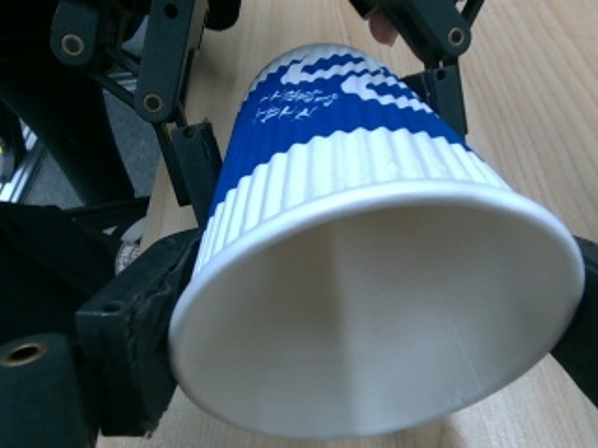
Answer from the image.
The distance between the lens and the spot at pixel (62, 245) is twenty-seven centimetres.
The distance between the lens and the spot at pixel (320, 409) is nine centimetres.
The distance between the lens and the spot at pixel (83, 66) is eleven centimetres.
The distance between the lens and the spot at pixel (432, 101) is twelve centimetres.
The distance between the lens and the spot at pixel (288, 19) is thirty centimetres.
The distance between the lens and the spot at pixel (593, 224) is seventeen centimetres.
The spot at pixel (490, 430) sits fourteen centimetres from the camera.
